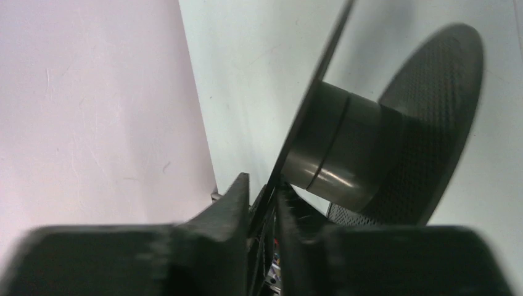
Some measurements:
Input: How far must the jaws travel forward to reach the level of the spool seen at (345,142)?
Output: 1.0 inches
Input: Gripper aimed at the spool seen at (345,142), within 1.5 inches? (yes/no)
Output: no
